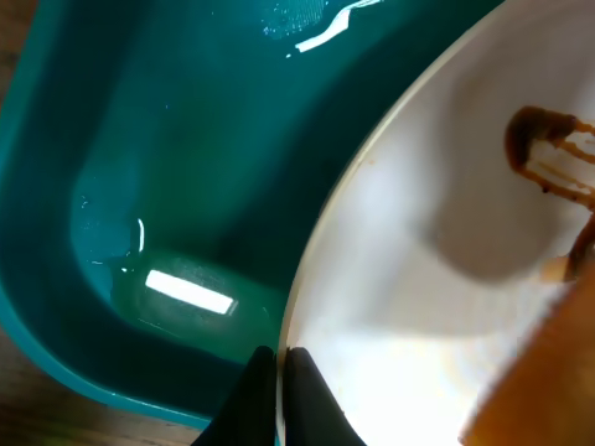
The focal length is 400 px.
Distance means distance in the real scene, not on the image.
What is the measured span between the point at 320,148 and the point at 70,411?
0.11 m

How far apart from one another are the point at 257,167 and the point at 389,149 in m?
0.03

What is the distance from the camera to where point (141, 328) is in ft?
0.36

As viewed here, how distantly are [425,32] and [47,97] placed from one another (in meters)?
0.08

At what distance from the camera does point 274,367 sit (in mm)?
82

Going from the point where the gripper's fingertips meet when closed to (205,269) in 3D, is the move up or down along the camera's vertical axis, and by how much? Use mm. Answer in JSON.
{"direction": "up", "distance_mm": 22}

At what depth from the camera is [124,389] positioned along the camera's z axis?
101 mm

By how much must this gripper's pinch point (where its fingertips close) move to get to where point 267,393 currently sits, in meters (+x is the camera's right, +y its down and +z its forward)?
(0.000, -0.004, -0.025)

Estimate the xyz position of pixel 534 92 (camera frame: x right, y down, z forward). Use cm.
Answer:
(5.8, -3.2, 10.1)

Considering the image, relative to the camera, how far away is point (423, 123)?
9.6 centimetres

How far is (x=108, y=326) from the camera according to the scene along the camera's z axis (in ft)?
0.34

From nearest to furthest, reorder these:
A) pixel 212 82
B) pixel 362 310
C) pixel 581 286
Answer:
pixel 581 286
pixel 212 82
pixel 362 310

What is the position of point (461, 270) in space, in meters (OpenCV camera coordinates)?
(0.047, 0.014, 0.117)

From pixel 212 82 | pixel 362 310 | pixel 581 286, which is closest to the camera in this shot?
pixel 581 286

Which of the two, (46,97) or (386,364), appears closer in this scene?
(46,97)

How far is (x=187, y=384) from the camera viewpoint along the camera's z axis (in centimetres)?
11.3

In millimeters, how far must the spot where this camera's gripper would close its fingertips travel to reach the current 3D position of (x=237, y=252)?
31

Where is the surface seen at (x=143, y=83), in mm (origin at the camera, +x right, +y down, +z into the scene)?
(-33, -30, 85)

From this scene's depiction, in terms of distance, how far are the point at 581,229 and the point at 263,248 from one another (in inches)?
3.64

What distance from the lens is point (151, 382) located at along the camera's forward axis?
0.11 meters

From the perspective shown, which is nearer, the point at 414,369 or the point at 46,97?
the point at 46,97

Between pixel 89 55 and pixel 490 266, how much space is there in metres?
0.11

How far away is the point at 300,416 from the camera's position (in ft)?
0.21

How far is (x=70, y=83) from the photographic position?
2.92 inches

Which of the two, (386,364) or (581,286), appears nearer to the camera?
(581,286)

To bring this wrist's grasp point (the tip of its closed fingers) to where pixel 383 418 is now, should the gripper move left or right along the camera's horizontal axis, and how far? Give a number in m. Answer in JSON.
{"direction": "right", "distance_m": 0.032}

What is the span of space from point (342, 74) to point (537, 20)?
0.04 metres
